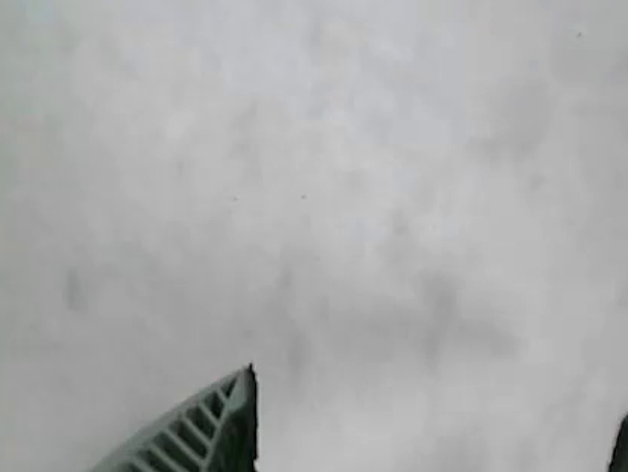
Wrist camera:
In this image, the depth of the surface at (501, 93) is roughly 16 cm.
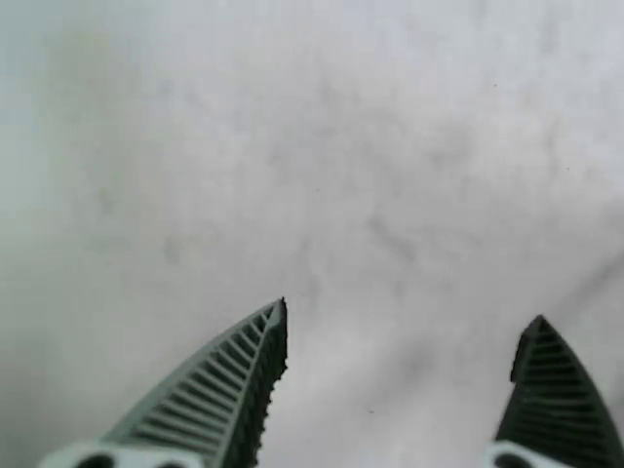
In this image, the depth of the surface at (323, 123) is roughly 16 cm.
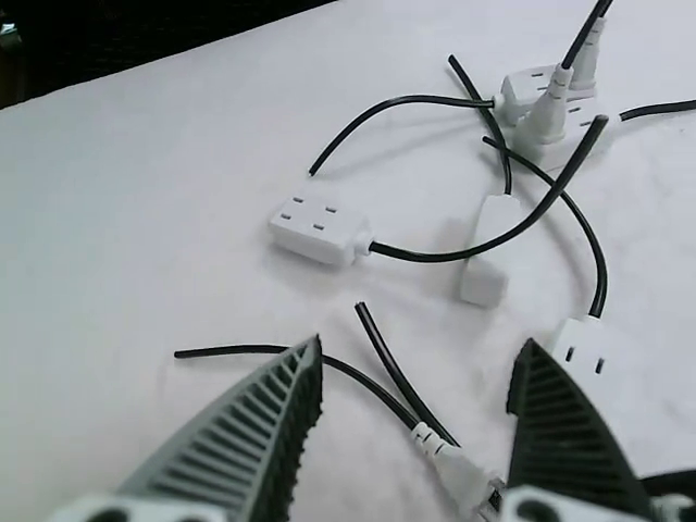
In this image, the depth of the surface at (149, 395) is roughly 24 cm.
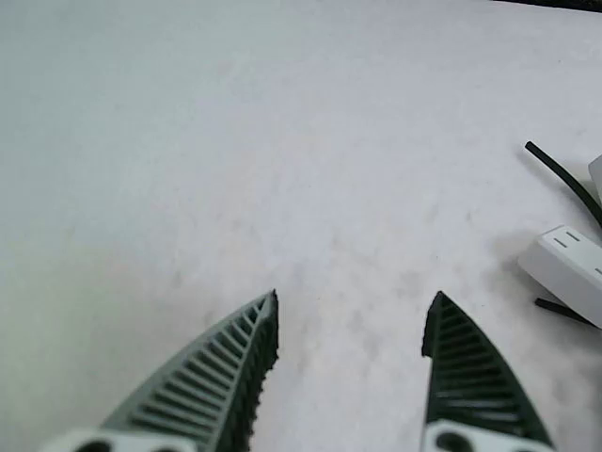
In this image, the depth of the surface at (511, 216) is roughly 25 cm.
